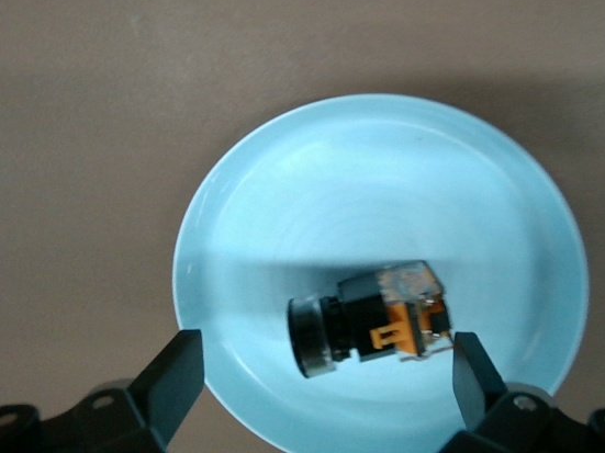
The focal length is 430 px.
Question: Estimate the distance between the fingertips and the light blue plate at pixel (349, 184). Answer in cm.
Answer: around 7.3 centimetres

